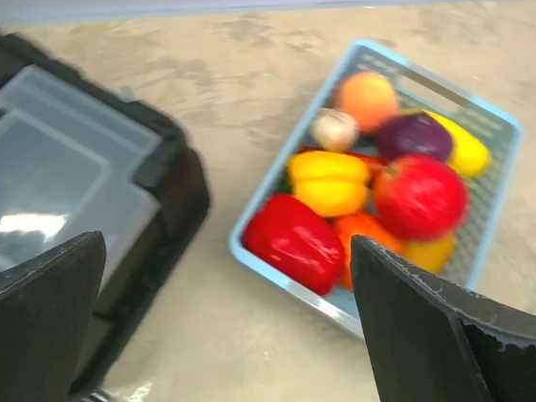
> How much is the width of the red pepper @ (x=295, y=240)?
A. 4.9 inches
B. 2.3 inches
B.
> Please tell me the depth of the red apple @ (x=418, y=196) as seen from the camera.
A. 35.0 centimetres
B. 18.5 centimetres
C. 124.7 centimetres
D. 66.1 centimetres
A.
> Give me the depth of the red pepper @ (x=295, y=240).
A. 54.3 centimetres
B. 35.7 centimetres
B.
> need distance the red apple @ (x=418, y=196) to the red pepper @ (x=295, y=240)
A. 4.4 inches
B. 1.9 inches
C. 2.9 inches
A.
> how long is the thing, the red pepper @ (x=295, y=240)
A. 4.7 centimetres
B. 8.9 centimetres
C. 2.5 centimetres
B.
